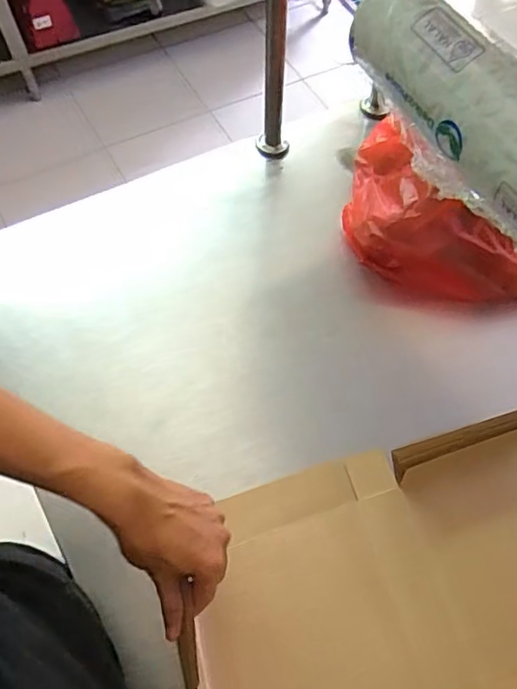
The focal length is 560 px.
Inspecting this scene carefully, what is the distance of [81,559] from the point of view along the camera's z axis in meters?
0.56

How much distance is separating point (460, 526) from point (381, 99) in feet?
2.04

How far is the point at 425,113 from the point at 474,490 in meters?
0.39

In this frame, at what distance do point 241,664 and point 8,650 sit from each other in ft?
0.84

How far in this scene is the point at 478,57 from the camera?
0.39 meters

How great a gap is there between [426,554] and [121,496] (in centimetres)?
32.6

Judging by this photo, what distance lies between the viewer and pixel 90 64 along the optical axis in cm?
200.2

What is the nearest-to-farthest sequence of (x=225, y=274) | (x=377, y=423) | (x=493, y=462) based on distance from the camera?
(x=493, y=462)
(x=377, y=423)
(x=225, y=274)

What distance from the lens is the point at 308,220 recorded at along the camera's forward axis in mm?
797

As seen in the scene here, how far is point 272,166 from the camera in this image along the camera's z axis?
82.5 centimetres

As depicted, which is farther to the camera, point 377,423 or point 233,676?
point 377,423

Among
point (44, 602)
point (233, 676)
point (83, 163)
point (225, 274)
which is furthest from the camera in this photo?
point (83, 163)

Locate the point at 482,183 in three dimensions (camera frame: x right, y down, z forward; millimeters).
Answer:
(163, -116, 396)

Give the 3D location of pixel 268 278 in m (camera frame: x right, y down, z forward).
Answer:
(0.016, -0.089, 0.766)

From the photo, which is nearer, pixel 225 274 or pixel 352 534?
pixel 352 534

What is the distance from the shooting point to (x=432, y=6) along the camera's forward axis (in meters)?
0.41

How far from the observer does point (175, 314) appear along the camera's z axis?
2.346 feet

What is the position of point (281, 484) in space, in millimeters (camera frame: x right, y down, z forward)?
(26, 154, 609)

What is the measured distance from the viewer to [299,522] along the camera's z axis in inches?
23.24

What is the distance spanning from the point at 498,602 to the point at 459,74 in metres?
0.49

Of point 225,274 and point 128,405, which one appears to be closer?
point 128,405

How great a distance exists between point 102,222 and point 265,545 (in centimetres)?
48.5

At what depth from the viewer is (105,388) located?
65.4 cm
